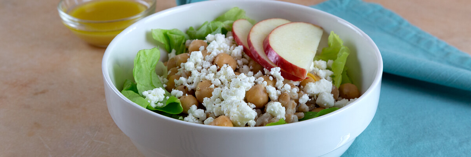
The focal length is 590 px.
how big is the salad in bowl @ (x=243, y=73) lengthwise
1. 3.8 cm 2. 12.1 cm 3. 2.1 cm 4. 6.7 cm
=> 2.
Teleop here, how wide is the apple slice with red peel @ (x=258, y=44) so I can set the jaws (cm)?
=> 2.8 cm
